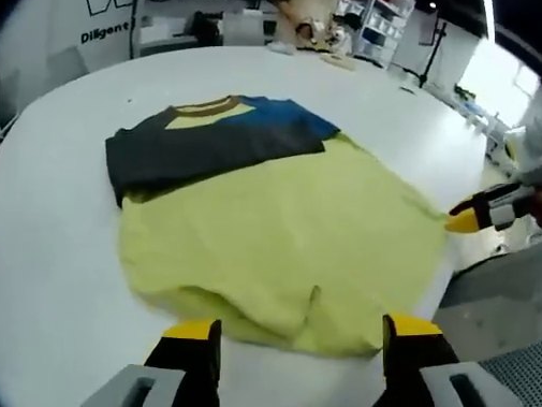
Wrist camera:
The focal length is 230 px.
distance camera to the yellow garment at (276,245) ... 7.8 inches
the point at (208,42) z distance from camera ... 65.4 inches
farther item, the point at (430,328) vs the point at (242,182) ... The point at (242,182)
